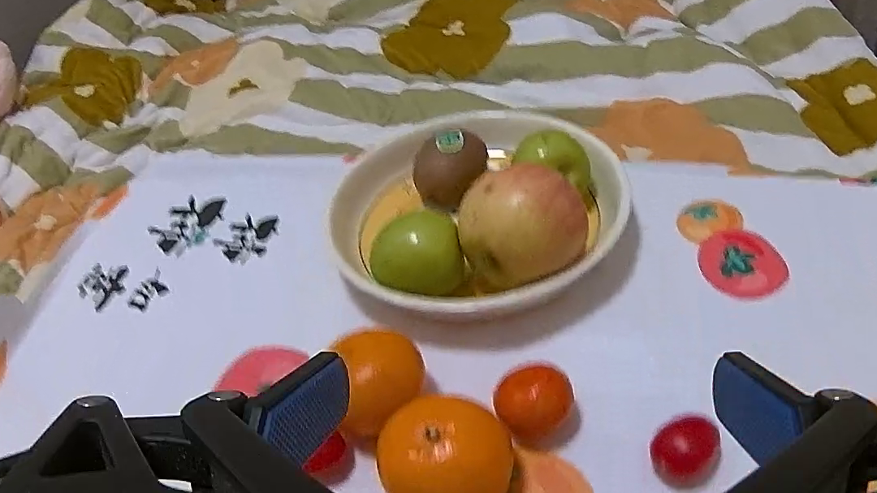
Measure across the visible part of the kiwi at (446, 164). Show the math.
Actual size: about 5.9 cm
Edge pixels: (421, 200), (471, 132)
Apparent size = sqrt((471 - 421)^2 + (200 - 132)^2) = 84 px
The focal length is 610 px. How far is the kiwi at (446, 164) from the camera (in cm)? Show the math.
Depth = focal length * actual size / apparent size = 610 * 5.9 / 84 = 42.8 cm
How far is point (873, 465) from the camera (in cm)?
7.9
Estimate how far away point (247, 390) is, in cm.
31.5
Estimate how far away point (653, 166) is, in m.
0.48
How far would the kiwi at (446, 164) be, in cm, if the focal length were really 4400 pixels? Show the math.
Depth = focal length * actual size / apparent size = 4400 * 5.9 / 84 = 309.0 cm
